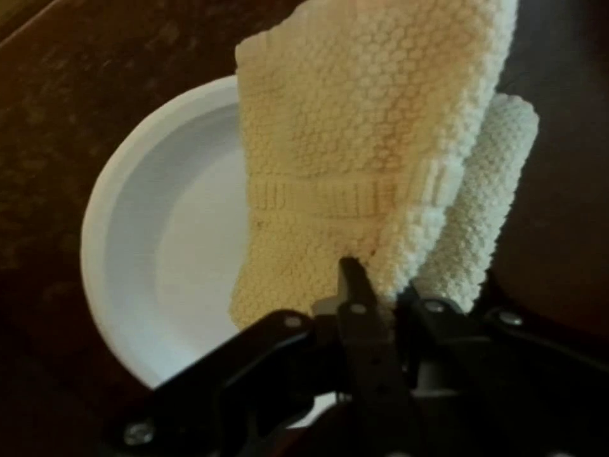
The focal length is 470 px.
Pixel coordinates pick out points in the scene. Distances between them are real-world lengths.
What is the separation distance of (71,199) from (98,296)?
0.220 ft

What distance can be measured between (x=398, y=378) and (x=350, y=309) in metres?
0.037

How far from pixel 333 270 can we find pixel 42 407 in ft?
0.910

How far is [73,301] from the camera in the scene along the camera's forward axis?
0.331 m

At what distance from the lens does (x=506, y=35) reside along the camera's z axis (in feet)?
0.439

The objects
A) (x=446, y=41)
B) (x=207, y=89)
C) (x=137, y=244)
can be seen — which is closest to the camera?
(x=446, y=41)

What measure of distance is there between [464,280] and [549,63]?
21.2cm

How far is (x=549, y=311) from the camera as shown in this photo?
377 millimetres

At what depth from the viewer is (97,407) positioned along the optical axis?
1.204 ft

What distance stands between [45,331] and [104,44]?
8.28 inches

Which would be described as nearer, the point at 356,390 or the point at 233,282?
the point at 356,390

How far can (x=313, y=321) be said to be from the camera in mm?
122

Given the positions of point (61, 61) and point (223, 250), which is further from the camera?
point (223, 250)

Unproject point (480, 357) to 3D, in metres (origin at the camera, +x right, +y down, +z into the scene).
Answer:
(0.037, 0.027, 0.099)

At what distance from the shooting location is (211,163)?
0.294m

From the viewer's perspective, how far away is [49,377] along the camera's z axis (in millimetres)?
348

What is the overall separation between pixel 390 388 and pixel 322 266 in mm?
88

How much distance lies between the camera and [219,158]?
0.294 metres

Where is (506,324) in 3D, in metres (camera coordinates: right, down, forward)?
(0.051, 0.024, 0.119)

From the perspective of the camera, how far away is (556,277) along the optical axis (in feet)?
1.199

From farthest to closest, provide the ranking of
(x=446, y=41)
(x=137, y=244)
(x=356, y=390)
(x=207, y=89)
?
(x=137, y=244)
(x=207, y=89)
(x=446, y=41)
(x=356, y=390)

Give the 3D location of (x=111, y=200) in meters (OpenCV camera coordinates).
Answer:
(-0.117, -0.017, 0.277)

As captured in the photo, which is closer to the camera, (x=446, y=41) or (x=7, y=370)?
(x=446, y=41)
